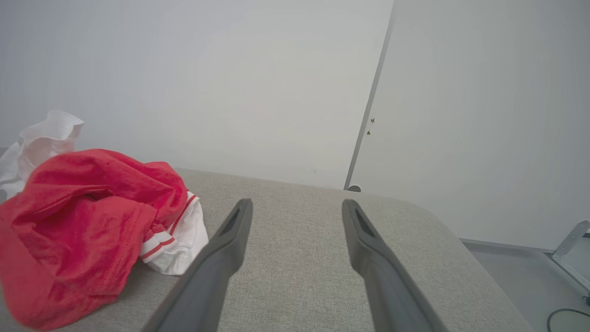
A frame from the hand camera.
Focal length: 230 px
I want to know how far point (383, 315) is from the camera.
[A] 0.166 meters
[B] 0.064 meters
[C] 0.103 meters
B
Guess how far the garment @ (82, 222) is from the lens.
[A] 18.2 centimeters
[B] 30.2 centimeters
A
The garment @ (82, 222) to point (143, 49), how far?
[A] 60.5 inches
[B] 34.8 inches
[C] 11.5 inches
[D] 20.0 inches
D
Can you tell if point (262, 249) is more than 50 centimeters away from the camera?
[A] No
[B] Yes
A
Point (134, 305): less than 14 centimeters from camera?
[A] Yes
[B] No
B
